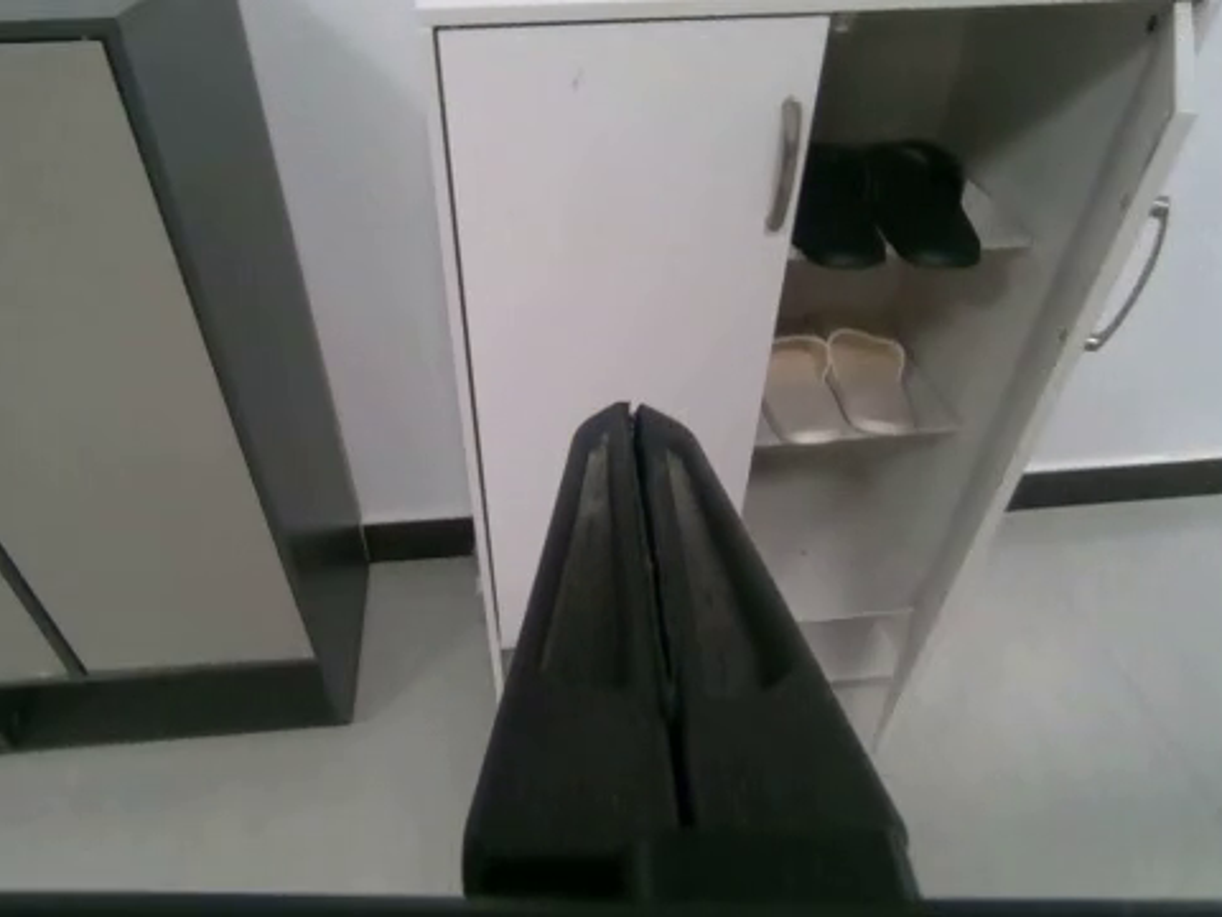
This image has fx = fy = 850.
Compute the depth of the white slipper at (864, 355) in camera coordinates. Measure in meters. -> 0.870
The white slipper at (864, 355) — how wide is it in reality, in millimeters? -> 71
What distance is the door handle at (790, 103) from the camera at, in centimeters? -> 53.3
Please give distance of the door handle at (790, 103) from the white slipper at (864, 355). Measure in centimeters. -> 39.2
